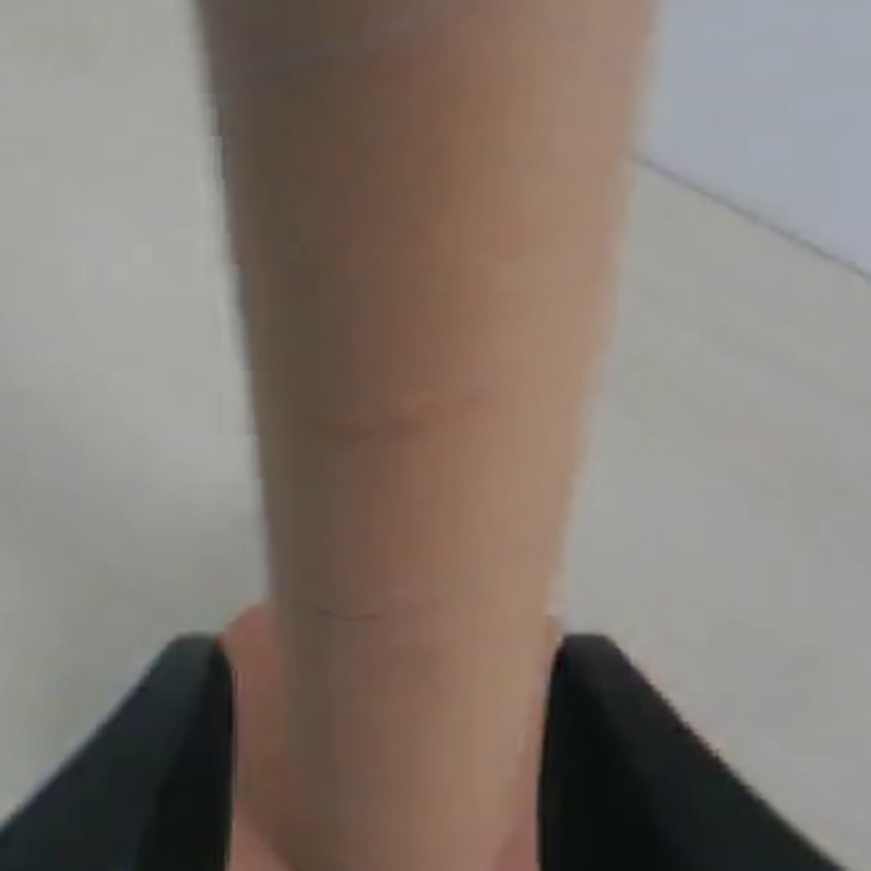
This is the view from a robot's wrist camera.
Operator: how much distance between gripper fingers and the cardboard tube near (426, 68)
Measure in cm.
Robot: ~6.2 centimetres
